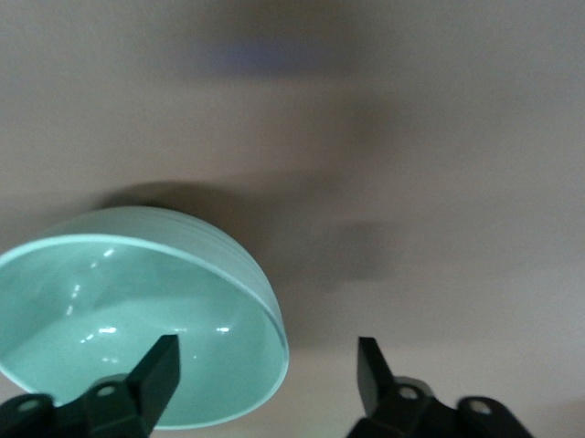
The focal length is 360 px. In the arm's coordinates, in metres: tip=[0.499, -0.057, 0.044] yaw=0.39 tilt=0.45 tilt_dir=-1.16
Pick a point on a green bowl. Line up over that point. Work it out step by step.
Green bowl: pixel (121, 277)
Going straight down, the gripper lands at: (274, 276)
Gap right in the picture ≈ -0.085 m
Gap up in the picture ≈ 0.007 m
Picture right, in the arm's axes = (cos(yaw), sin(yaw)) = (cos(0.39), sin(0.39)) = (0.925, 0.380)
Picture up, in the arm's axes = (-sin(yaw), cos(yaw)) = (-0.380, 0.925)
Move = gap right * picture right + gap up * picture up = -0.085 * (0.925, 0.380) + 0.007 * (-0.380, 0.925) = (-0.081, -0.026) m
Target = tip + move = (0.499, -0.057) + (-0.081, -0.026) = (0.418, -0.083) m
Length of the move = sqrt((-0.081)^2 + (-0.026)^2) = 0.085 m
Lined up before moving (within 0.02 m)? 0.085 >= 0.02, so no
